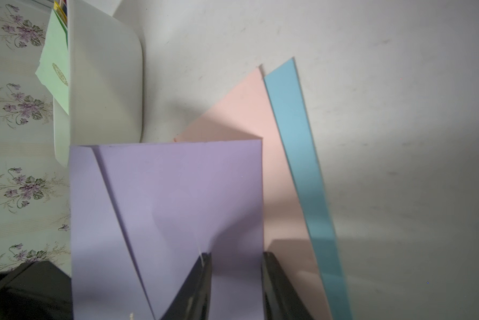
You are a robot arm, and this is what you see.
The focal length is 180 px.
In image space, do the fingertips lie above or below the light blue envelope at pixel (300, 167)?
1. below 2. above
1.
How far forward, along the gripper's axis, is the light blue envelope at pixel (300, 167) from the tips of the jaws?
1.3 cm
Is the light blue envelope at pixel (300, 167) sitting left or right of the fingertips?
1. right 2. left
1.
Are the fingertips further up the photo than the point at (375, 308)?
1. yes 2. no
1.
